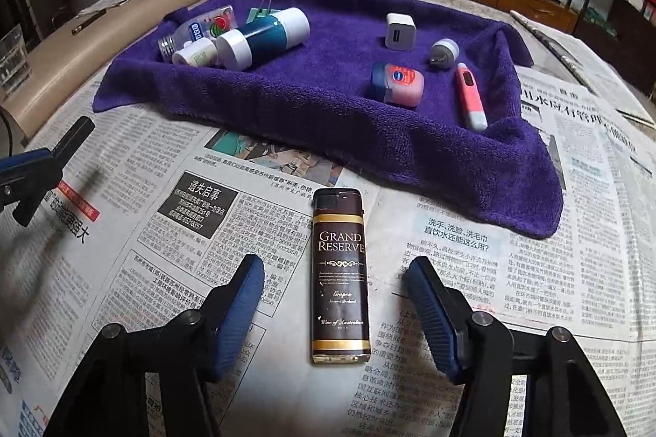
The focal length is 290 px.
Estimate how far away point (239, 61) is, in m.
0.191
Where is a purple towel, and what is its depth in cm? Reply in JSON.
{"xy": [312, 103], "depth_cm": 13.9}
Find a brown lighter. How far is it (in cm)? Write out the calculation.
Location: (340, 276)
Edge pixels: (311, 276), (366, 276)
Size in pixels = 366 - 311 = 55 px
Actual size ≈ 2.2 cm
Distance from the camera = focal length * actual size / size in pixels = 290 * 2.2 / 55 = 11.6 cm
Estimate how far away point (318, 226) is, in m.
0.124
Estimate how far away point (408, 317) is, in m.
0.110
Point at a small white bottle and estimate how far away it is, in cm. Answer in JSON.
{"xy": [195, 53], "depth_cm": 19.3}
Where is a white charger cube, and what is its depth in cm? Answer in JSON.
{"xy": [398, 31], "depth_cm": 21.8}
